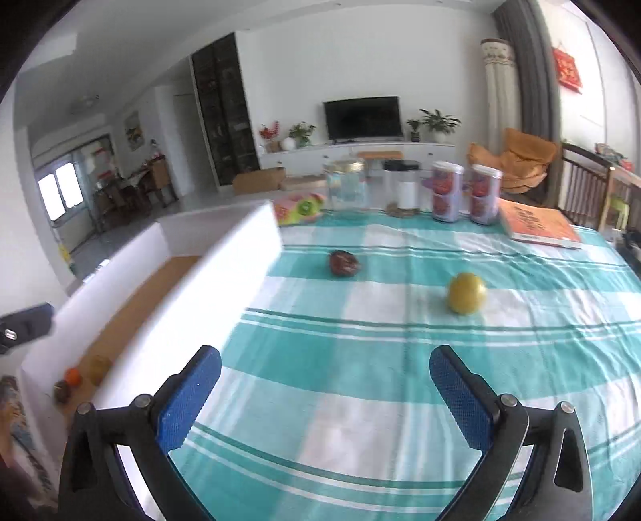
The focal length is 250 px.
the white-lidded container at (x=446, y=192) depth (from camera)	0.400 m
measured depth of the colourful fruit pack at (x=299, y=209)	0.509 m
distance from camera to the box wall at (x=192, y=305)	0.219 m
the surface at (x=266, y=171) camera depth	2.542 m
